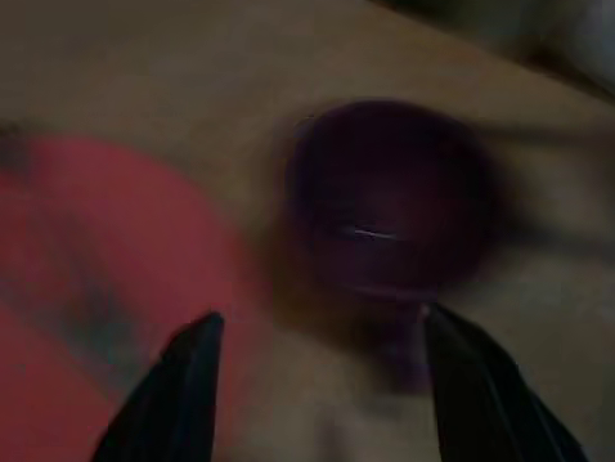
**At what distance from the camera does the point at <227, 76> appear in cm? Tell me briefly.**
32.2 cm or so.

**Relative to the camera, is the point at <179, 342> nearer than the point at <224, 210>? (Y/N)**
Y.

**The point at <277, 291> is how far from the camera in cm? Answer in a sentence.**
I'd estimate 23.5 cm.

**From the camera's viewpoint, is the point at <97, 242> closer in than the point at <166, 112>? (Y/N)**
Y.

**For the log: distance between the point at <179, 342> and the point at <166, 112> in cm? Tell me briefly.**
Just about 23.1 cm.

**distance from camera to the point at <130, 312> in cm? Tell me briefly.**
21.5 cm or so.

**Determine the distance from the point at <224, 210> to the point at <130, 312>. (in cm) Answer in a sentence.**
It's about 7.1 cm.

